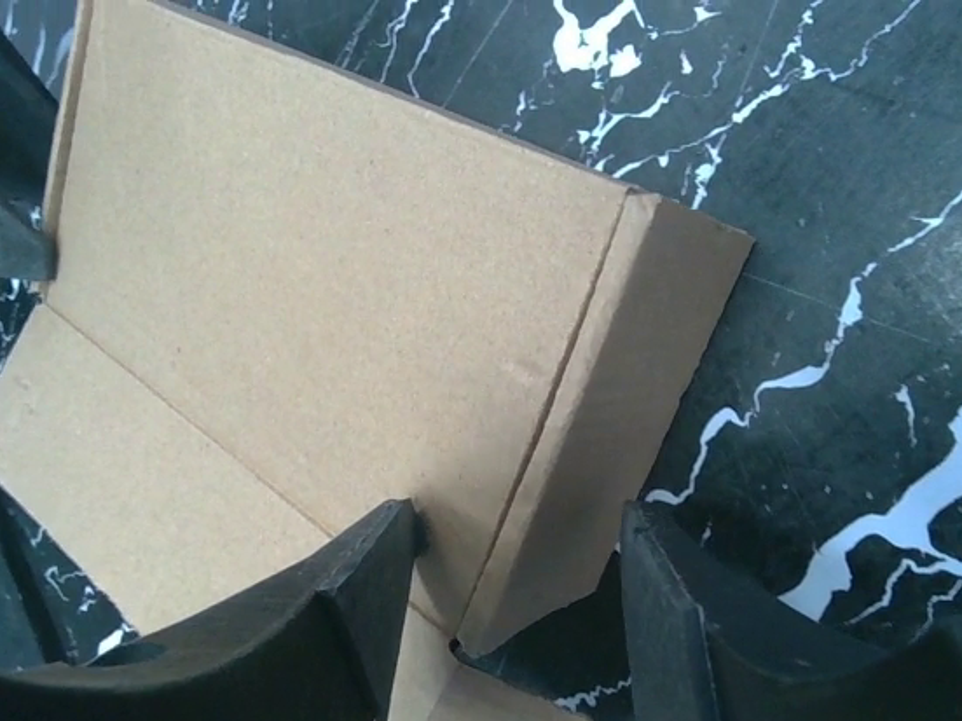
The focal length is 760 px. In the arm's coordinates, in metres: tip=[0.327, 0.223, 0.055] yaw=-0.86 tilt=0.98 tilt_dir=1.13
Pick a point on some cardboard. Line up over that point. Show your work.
Cardboard: at (374, 313)
Spot straight below the gripper: (513, 516)
Error right in the picture ~ -0.024 m
Error up in the picture ~ 0.041 m
Picture right, in the arm's axes = (cos(yaw), sin(yaw)) = (cos(-0.86), sin(-0.86)) = (0.652, -0.758)
Picture up, in the arm's axes = (-sin(yaw), cos(yaw)) = (0.758, 0.652)
Move = error right * picture right + error up * picture up = -0.024 * (0.652, -0.758) + 0.041 * (0.758, 0.652) = (0.015, 0.045) m
Target = tip + move = (0.327, 0.223) + (0.015, 0.045) = (0.342, 0.268) m
Distance to move = sqrt(0.015**2 + 0.045**2) = 0.047 m
Lined up before moving (within 0.02 m)? 0.047 >= 0.02, so no
